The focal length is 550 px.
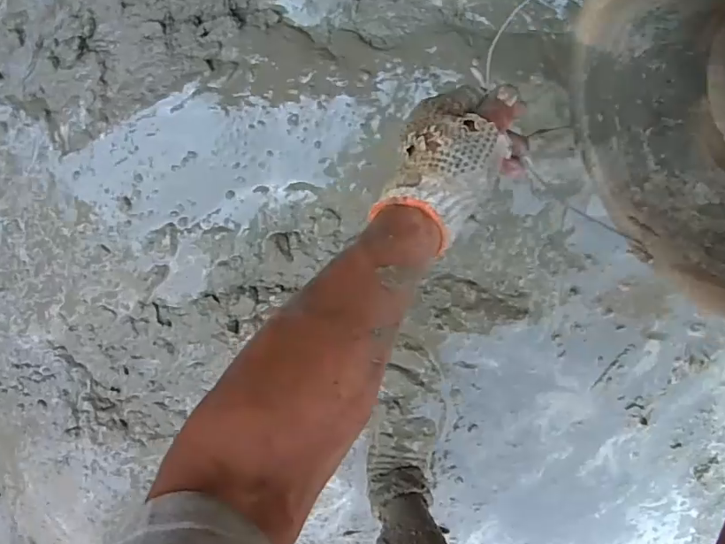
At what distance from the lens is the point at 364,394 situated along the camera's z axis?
29.5cm

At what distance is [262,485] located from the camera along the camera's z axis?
0.241 meters

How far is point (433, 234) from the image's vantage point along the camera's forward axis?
33.6 cm

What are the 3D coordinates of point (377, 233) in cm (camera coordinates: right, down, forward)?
(0.9, -2.3, 32.1)

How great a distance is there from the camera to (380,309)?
0.301 metres

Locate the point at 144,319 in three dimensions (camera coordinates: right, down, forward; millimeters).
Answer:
(-271, 54, 642)

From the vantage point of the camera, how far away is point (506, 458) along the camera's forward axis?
69.3 centimetres

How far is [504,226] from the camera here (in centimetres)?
59.2

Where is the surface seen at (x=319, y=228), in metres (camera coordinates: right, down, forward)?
(-0.047, -0.048, 0.605)

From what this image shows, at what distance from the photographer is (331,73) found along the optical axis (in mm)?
558

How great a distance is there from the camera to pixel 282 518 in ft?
0.804

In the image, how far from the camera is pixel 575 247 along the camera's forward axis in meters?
0.591

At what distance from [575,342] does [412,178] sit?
38.6 cm
